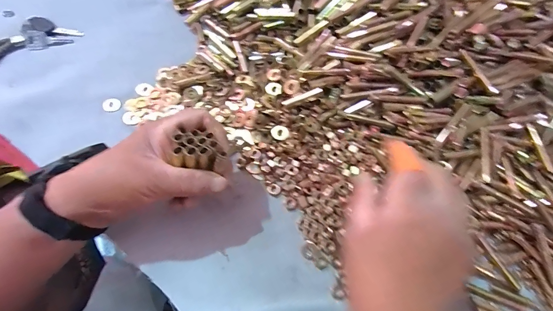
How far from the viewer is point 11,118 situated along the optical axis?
13.00 inches

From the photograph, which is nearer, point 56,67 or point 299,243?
point 299,243

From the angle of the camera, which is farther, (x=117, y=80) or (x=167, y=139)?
(x=117, y=80)

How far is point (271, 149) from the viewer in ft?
1.045

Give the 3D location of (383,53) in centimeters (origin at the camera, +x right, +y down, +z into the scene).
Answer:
(11.7, -11.2, 31.2)

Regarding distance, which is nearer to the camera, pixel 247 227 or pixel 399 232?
pixel 399 232

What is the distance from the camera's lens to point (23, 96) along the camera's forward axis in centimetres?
33.8

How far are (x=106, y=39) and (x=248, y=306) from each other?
38.7cm

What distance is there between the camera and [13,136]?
0.328 meters

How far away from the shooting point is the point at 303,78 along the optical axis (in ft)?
1.063

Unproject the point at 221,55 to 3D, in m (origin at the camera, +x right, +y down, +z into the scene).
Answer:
(-0.070, -0.128, 0.364)

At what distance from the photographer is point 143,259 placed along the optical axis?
285 mm

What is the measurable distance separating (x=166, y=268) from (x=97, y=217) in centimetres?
8.6

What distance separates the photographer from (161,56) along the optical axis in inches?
15.19

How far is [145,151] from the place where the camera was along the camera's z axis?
22.9 cm

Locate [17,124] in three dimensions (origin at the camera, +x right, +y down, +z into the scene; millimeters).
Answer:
(-299, -36, 330)

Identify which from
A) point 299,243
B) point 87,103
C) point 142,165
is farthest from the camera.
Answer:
point 87,103

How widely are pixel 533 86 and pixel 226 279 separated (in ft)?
1.268

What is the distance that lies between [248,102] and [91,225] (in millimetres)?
197

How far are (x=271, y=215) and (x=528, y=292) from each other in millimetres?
260

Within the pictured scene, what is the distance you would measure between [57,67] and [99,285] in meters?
0.274

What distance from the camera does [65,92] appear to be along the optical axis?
34.6 centimetres

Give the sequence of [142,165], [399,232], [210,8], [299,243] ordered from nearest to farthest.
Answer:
[399,232] → [142,165] → [299,243] → [210,8]
